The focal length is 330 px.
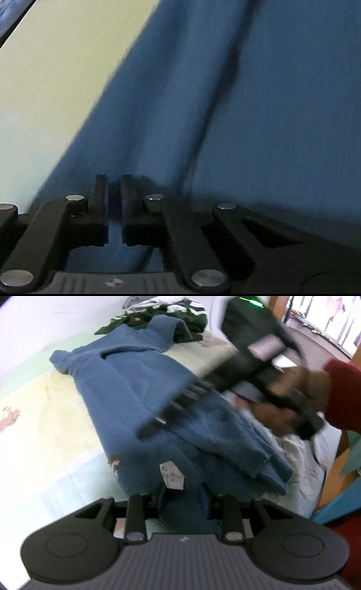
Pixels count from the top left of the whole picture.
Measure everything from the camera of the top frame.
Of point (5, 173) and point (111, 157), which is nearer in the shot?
point (111, 157)

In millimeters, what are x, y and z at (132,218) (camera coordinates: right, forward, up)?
(-14, 95, -21)

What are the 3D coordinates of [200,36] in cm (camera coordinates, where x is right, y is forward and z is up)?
(1.2, 16.9, 5.9)

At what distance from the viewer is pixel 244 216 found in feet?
0.286

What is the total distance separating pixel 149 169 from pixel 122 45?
13.6 cm

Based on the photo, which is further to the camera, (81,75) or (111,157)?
(81,75)

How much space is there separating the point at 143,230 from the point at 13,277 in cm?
4.5

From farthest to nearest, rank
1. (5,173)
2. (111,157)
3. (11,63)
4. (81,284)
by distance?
(11,63)
(5,173)
(111,157)
(81,284)

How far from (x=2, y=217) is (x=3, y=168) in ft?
0.647

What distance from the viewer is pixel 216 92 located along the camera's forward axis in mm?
148

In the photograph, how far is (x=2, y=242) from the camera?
0.072 meters

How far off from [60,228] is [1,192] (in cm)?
19.5

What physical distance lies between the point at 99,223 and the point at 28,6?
54.0cm

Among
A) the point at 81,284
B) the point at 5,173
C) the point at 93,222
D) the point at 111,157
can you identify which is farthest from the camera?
the point at 5,173

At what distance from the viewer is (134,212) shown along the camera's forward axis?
0.098 metres

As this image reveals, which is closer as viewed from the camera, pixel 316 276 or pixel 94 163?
pixel 316 276

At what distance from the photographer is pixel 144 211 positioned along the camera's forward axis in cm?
10.0

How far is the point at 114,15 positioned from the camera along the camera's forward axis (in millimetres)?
270

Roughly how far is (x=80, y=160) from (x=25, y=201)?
0.291ft

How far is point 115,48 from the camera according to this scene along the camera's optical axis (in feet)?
0.807

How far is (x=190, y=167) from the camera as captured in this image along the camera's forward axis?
0.141 m

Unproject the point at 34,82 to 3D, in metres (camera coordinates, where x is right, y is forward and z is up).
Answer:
(-0.138, 0.283, 0.060)

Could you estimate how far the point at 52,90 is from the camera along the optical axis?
26.2 cm
